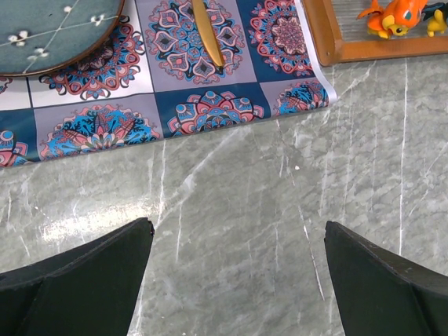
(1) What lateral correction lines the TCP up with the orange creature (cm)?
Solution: Just about 16.0 centimetres right.
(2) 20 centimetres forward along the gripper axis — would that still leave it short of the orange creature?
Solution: yes
